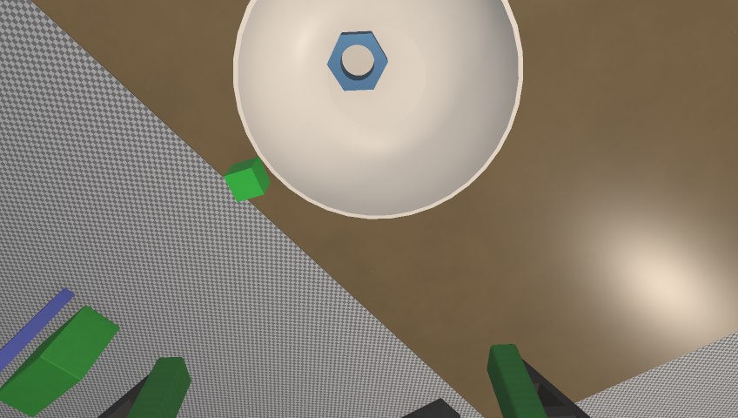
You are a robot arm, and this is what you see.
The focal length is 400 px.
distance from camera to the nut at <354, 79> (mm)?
298 millimeters

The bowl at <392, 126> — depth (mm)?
334 millimeters

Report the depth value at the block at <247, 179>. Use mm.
335 millimeters

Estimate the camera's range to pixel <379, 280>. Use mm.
417 millimeters

